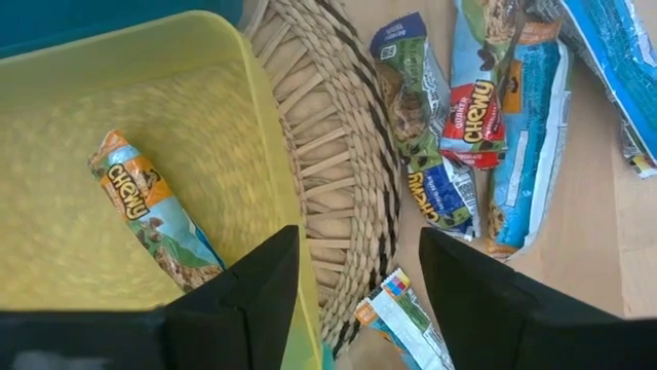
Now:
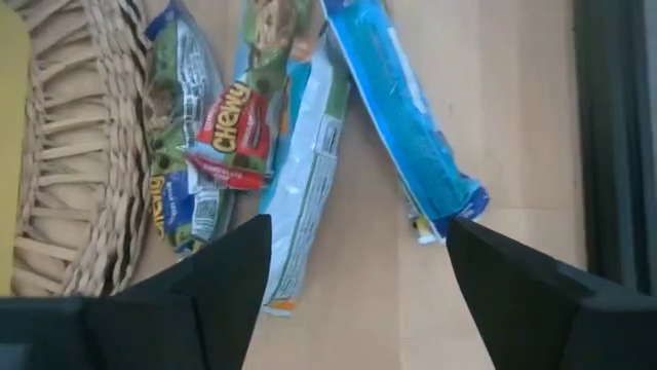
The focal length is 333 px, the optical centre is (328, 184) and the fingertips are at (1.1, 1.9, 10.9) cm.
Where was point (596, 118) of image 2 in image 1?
out of view
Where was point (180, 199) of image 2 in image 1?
[442, 188]
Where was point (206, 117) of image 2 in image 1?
[455, 117]
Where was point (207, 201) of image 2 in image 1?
[466, 185]
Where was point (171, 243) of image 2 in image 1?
[448, 223]
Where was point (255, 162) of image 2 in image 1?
[496, 144]
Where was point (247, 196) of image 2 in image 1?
[485, 172]
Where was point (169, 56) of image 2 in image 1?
[418, 71]
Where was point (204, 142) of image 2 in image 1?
[457, 138]
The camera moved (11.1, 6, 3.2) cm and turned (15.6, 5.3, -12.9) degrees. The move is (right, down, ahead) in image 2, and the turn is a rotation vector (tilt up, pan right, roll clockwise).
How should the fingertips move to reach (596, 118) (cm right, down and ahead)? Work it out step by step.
In image 1: out of view, so can't triangulate
Depth ≈ 17.2 cm
Right of the camera ≈ 14.1 cm
Down from the camera ≈ -3.4 cm
From the fingertips = (right, down, depth) - fingertips = (14.1, -3.4, 17.2) - (1.1, 1.9, 10.9) = (13.0, -5.3, 6.3) cm
Would the fingertips close on that exact spot? no
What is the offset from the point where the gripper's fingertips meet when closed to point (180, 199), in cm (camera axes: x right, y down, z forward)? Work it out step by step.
In image 1: (442, 188)
Lens distortion: small
Corrected for the turn = (442, 188) rotated by (-15.6, -5.3, 12.9) degrees = (399, 302)
Disparity in x = 399 - 180 = 219 px
Pixels from centre = 399 - 328 = 71 px
Depth = (focal length × move right - pixels from centre × move ahead) / disparity = (333 × 11.1 - 71 × 3.2) / 219 = (3696.3 - 227.2) / 219 = 3469.1 / 219 = 15.8 cm
Right of the camera = (x - centre x) × depth / focal length = (180 - 328) × 15.8 / 333 = -7.0 cm
Down from the camera = (y - centre y) × depth / focal length = (199 - 184) × 15.8 / 333 = 0.7 cm
From the fingertips = (right, down, depth) - fingertips = (-7.0, 0.7, 15.8) - (1.1, 1.9, 10.9) = (-8.1, -1.2, 4.9) cm
Would the fingertips close on that exact spot? no
